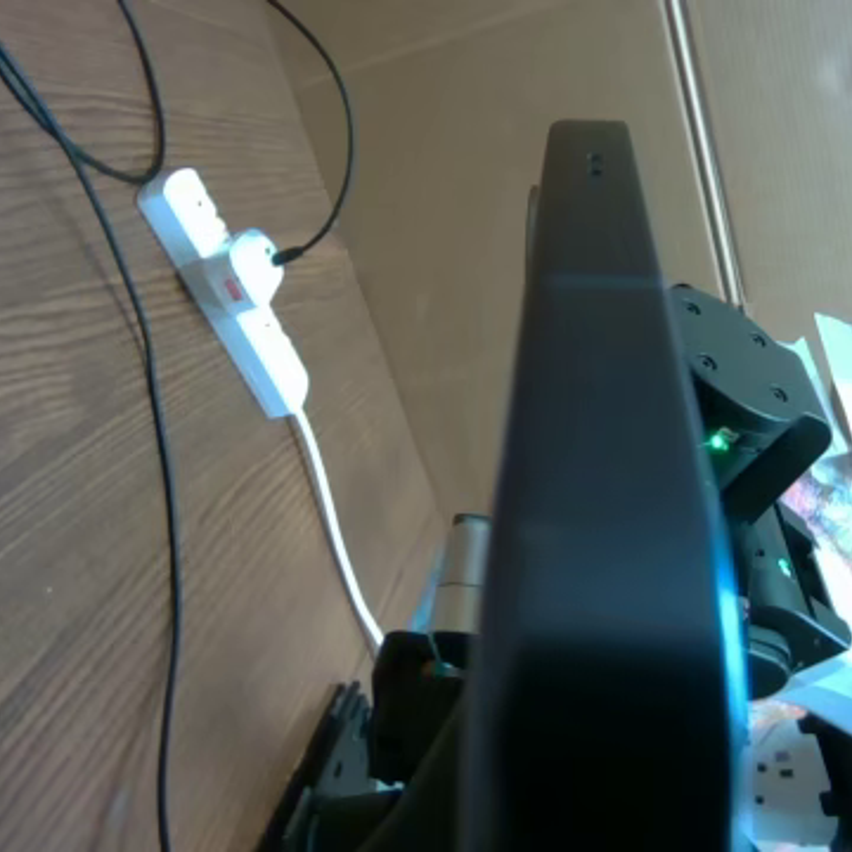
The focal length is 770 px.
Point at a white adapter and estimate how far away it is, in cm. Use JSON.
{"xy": [223, 261], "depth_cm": 55.8}
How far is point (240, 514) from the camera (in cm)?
57.4
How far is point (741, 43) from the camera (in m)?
0.829
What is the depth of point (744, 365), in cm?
23.3
